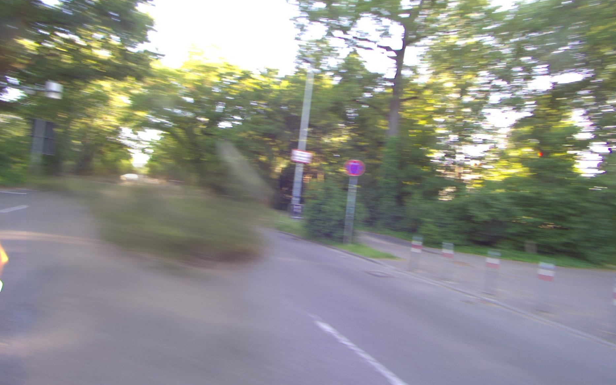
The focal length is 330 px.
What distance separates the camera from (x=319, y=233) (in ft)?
42.4

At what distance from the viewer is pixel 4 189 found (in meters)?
20.3

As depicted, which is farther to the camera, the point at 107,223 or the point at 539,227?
the point at 539,227

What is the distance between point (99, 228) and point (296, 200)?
25839 millimetres

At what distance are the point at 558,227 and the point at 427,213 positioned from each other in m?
6.01

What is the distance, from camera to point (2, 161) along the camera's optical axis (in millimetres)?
22239

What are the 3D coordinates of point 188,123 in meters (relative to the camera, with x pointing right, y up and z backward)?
(-12.33, 6.81, -33.68)

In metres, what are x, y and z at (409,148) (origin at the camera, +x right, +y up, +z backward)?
(6.30, 2.61, -20.32)

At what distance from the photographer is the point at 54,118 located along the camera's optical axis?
3444cm

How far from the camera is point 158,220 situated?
13520 millimetres

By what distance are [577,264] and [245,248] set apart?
47.6 ft

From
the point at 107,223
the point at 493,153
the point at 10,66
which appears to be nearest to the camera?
the point at 107,223

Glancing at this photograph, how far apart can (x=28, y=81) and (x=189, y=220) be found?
21.6 m

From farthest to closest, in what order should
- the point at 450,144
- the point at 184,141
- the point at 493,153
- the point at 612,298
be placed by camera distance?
the point at 184,141 > the point at 450,144 > the point at 493,153 > the point at 612,298

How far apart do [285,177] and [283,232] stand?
24.4 meters

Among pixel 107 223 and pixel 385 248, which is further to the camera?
pixel 385 248

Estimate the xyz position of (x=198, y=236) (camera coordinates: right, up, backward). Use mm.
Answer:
(-3583, -1377, -10594)

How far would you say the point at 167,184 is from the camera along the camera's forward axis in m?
42.2

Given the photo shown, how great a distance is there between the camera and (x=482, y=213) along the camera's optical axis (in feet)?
48.4

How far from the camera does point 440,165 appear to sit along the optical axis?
18.6 metres

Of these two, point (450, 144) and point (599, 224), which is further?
point (450, 144)

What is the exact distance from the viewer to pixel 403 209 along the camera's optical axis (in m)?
19.5

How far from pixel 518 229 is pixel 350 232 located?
8.28 m
